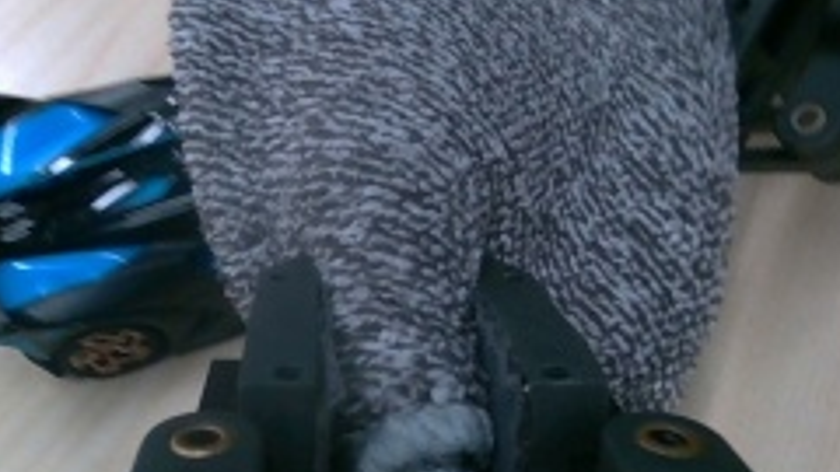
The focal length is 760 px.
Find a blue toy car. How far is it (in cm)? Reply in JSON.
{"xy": [57, 229], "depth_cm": 16.4}
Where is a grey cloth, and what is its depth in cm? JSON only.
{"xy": [453, 117], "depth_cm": 10.5}
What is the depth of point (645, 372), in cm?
10.4
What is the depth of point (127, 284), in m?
0.15
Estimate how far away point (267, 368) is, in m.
0.08
